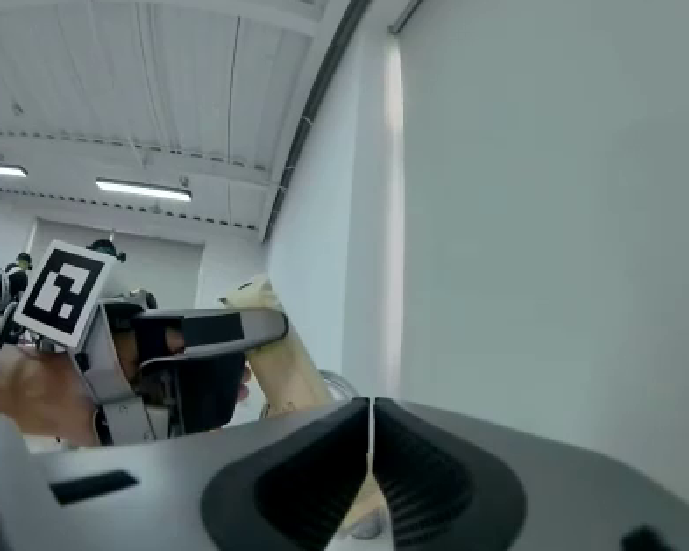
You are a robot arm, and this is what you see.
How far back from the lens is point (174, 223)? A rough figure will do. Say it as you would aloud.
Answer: Four hundred thirty-one centimetres
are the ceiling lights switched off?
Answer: No, they're lit.
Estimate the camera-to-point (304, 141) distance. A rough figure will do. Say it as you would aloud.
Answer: Two hundred twenty-seven centimetres
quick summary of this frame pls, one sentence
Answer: A wrist-level view past black ribbed gripper fingers shows a hand working a second gripper with a black-and-white square marker, holding a pale yellow item in a white-walled room with ceiling lights.
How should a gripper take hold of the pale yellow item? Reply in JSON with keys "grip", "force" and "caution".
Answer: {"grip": "pinch a free part of it, clear of the other gripper's jaws", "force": "light at first, firmer only if it slips", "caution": "don't pull until the other gripper lets go, and stay clear of the person's fingers"}
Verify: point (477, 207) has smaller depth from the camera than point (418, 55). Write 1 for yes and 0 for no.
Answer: 1
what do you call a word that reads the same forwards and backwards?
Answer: A palindrome.
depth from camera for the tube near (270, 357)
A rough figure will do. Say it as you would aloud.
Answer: Twenty-one centimetres
